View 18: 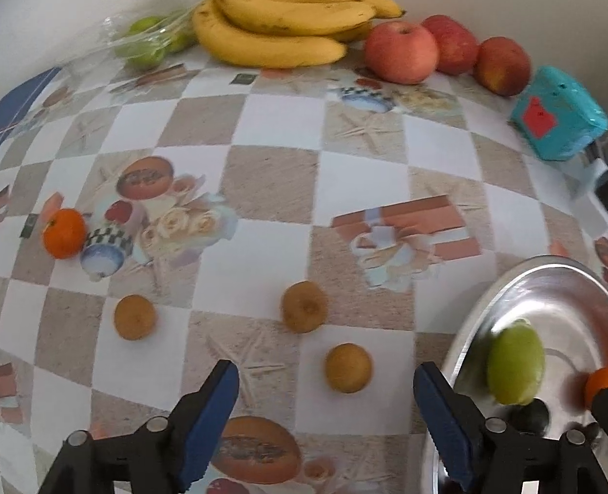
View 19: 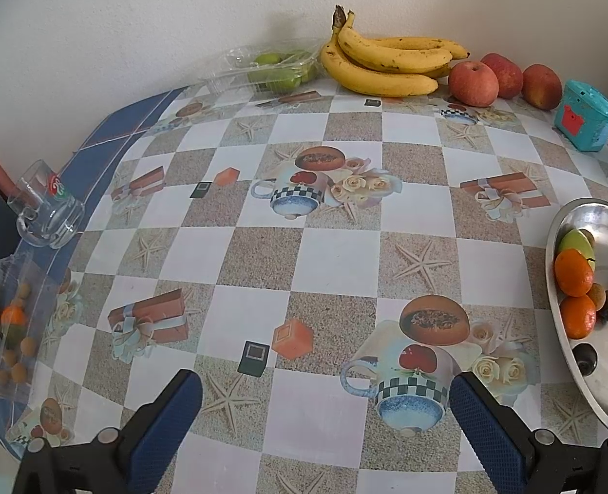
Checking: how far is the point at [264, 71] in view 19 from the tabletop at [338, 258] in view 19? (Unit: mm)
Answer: about 316 mm
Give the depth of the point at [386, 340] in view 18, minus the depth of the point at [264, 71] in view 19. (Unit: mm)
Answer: -223 mm
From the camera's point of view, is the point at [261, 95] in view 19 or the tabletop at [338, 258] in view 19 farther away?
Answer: the point at [261, 95] in view 19
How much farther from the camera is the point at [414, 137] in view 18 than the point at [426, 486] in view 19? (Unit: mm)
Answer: 92 mm
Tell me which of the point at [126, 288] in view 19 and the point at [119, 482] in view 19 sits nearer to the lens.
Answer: the point at [119, 482] in view 19
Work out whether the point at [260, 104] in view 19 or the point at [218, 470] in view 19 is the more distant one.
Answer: the point at [260, 104] in view 19
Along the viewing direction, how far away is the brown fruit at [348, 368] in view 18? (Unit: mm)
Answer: about 136 mm
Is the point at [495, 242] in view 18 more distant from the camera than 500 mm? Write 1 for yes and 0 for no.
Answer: 0
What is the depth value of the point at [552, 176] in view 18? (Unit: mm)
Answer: about 231 mm
